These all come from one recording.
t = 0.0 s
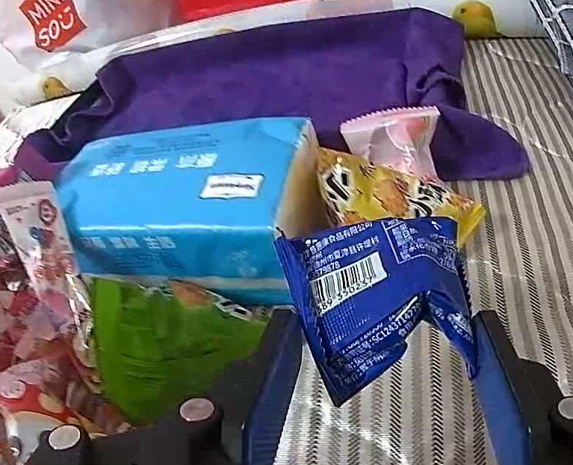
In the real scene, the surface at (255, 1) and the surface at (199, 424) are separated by 48.0 centimeters, point to point.
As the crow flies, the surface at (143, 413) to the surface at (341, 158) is 13.8 centimeters.
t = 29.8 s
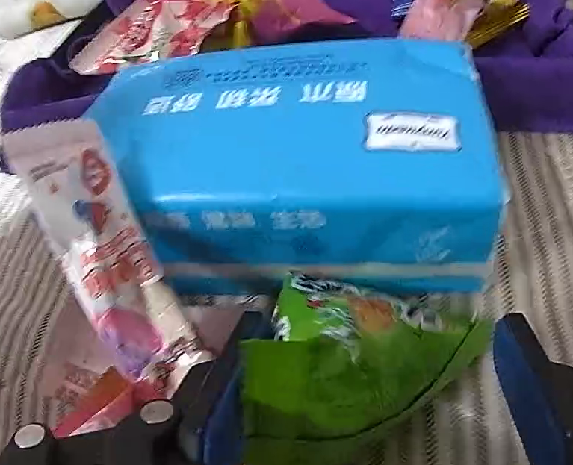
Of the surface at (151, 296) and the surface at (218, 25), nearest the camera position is the surface at (151, 296).
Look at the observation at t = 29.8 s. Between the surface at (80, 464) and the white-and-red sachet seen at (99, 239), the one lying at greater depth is the white-and-red sachet seen at (99, 239).
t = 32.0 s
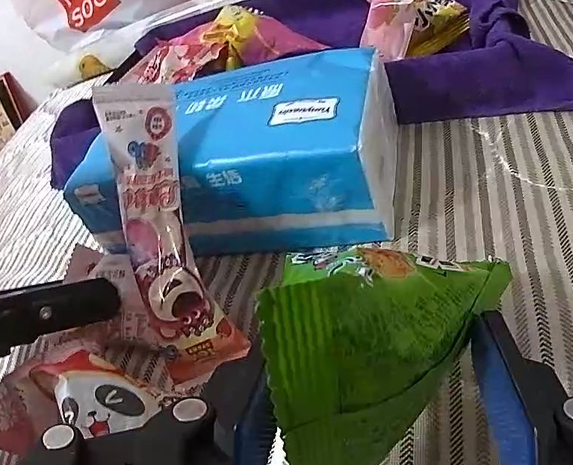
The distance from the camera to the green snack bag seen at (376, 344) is 8.8 centimeters.
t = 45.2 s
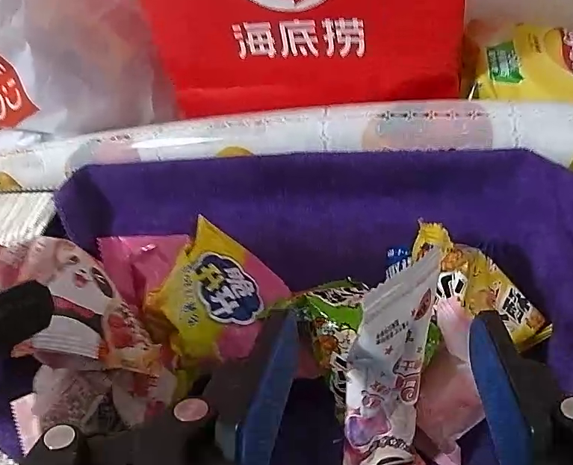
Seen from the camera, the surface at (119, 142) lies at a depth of 33.3 centimeters.
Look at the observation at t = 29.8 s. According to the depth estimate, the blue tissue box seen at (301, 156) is 12.8 centimeters from the camera.
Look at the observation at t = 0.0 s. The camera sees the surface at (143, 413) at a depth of 18.0 centimeters.
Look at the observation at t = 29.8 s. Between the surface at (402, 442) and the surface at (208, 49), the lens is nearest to the surface at (402, 442).
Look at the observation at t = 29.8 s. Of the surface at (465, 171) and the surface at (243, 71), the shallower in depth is the surface at (465, 171).
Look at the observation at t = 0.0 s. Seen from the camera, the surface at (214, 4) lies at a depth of 47.7 centimeters.
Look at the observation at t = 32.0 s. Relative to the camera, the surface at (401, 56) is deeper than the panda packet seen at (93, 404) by 14.2 centimeters.
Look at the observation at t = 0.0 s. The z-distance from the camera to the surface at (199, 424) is 7.9 centimeters.
